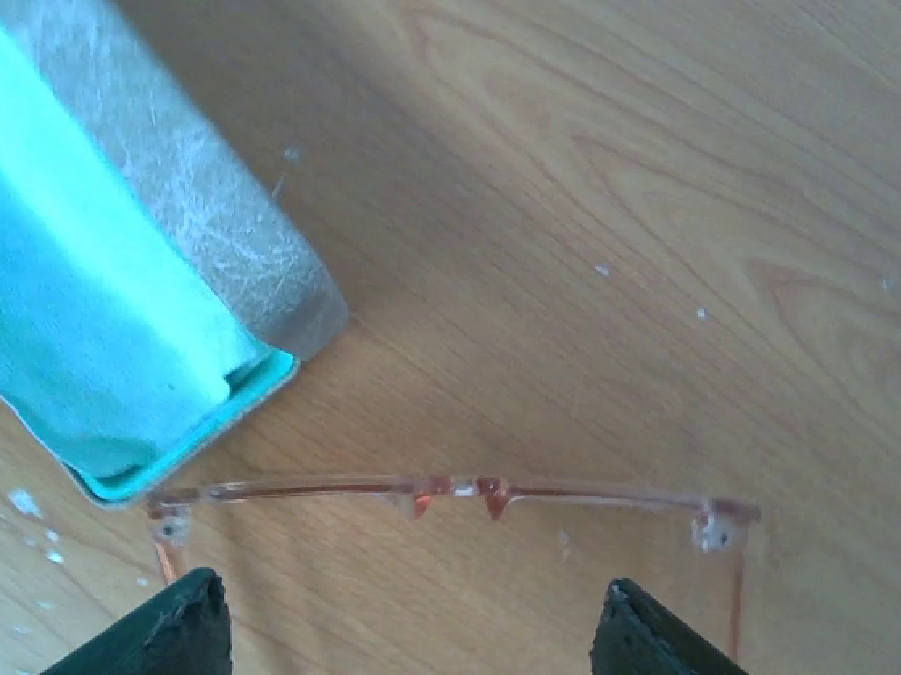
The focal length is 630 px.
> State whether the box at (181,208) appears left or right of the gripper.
Left
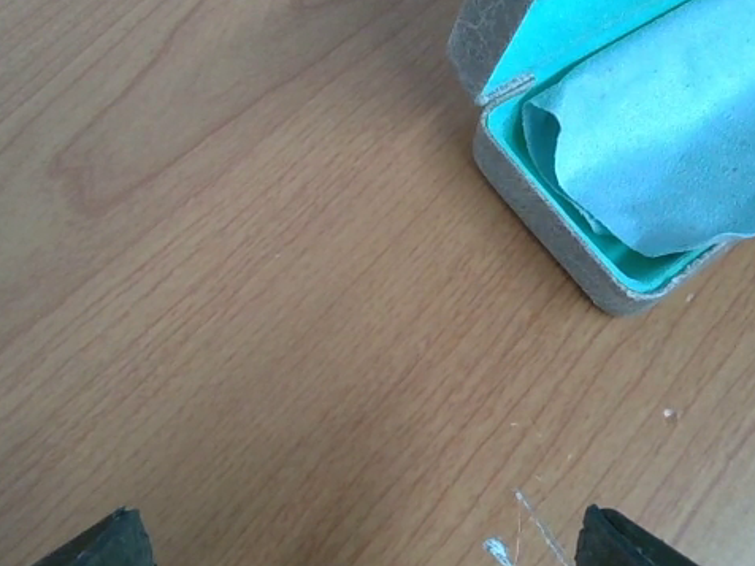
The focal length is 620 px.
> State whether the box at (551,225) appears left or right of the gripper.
Right
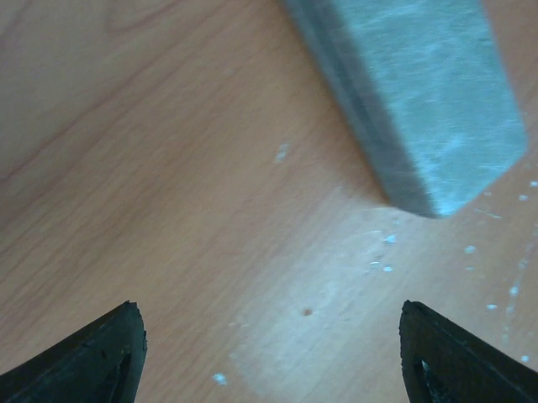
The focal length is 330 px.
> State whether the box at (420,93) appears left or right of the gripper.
Right
